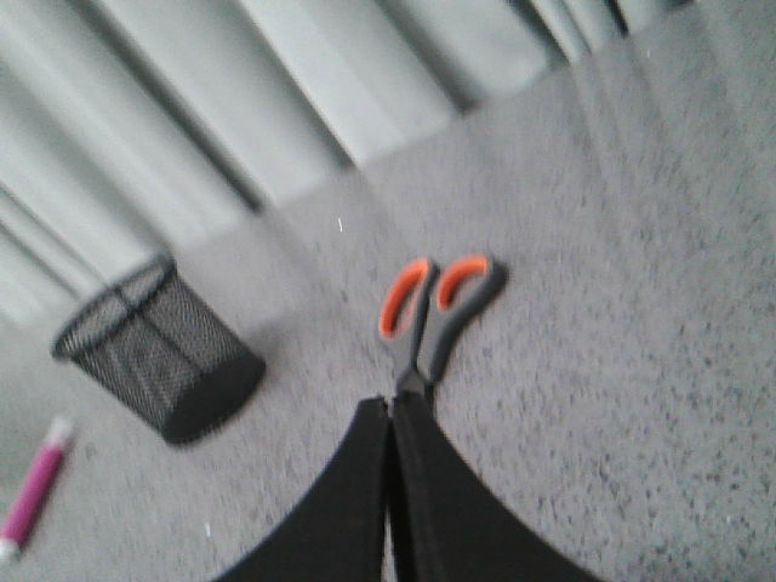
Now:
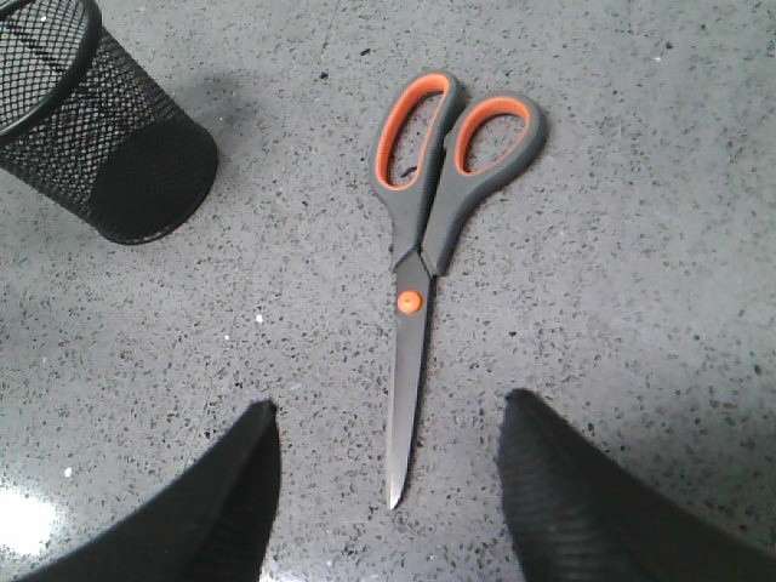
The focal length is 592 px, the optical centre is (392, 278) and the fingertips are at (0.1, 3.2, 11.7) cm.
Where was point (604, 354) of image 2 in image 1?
[577, 394]
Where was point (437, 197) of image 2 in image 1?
[425, 331]
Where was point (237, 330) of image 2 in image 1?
[270, 480]
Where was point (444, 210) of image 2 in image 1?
[431, 336]
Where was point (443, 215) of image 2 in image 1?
[430, 339]
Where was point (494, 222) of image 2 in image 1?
[474, 337]
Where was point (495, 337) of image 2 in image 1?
[485, 412]
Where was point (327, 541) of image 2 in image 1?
out of view
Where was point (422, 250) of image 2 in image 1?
[418, 368]
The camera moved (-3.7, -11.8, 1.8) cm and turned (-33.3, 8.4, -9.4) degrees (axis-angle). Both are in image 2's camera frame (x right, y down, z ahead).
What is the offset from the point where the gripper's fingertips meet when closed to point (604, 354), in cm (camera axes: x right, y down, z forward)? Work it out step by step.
Match in image 1: (577, 394)
Lens distortion: small
With the camera's turn undone = (577, 394) rotated by (33.3, -8.4, 9.4) degrees = (497, 62)
Disparity in y = 62 - 354 = -292 px
Pixels from centre = 62 - 278 = -216 px
Depth = (focal length * move down - pixels from centre * move ahead) / disparity = (592 * (-11.8) - (-216) * 1.8) / (-292) = (-6985.6 - (-388.8)) / (-292) = -6596.8 / (-292) = 22.6 cm
Right of the camera = (x - centre x) * depth / focal length = (604 - 392) * 22.6 / 592 = 8.1 cm
Down from the camera = (y - centre y) * depth / focal length = (354 - 278) * 22.6 / 592 = 2.9 cm
From the fingertips = (right, down, depth) - fingertips = (8.1, 2.9, 22.6) - (0.1, 3.2, 11.7) = (8.0, -0.3, 10.9) cm
Between the fingers? no
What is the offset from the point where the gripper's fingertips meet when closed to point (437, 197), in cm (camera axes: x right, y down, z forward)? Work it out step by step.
Match in image 1: (425, 331)
Lens distortion: small
With the camera's turn undone = (425, 331) rotated by (33.3, -8.4, 9.4) degrees = (356, -41)
Disparity in y = -41 - 197 = -238 px
Pixels from centre = -41 - 278 = -319 px
Depth = (focal length * move down - pixels from centre * move ahead) / disparity = (592 * (-11.8) - (-319) * 1.8) / (-238) = (-6985.6 - (-574.2)) / (-238) = -6411.4 / (-238) = 26.9 cm
Right of the camera = (x - centre x) * depth / focal length = (437 - 392) * 26.9 / 592 = 2.0 cm
Down from the camera = (y - centre y) * depth / focal length = (197 - 278) * 26.9 / 592 = -3.7 cm
From the fingertips = (right, down, depth) - fingertips = (2.0, -3.7, 26.9) - (0.1, 3.2, 11.7) = (1.9, -6.9, 15.2) cm
Between the fingers? no
